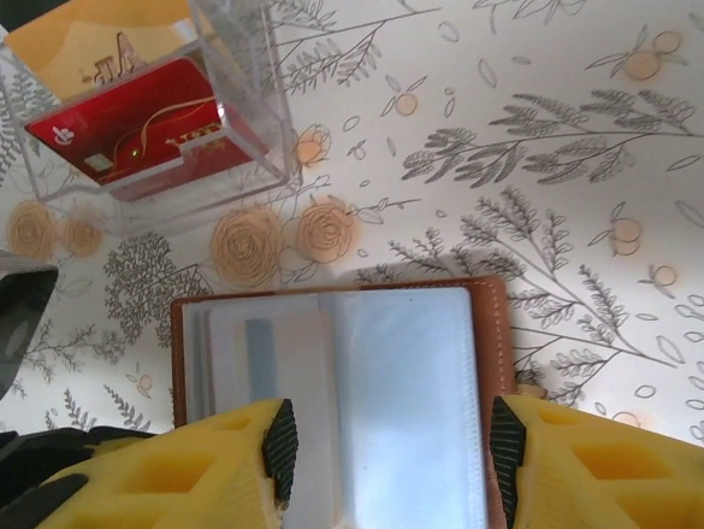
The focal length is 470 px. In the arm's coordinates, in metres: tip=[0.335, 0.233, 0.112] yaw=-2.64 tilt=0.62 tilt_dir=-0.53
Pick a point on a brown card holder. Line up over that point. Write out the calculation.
Brown card holder: pixel (487, 293)
Where the gripper would land: (471, 352)
Error right in the image ≈ 0.006 m
Error up in the image ≈ 0.022 m
Image right, in the arm's axes = (cos(yaw), sin(yaw)) = (cos(-2.64), sin(-2.64)) = (-0.877, -0.481)
Image up, in the arm's axes = (-sin(yaw), cos(yaw)) = (0.481, -0.877)
Move = error right × image right + error up × image up = 0.006 × (-0.877, -0.481) + 0.022 × (0.481, -0.877) = (0.005, -0.022) m
Target = tip + move = (0.335, 0.233) + (0.005, -0.022) = (0.340, 0.211) m
Distance to move = √(0.005² + (-0.022)²) = 0.023 m
Lined up already (within 0.02 m)? 0.023 ≥ 0.02, so no
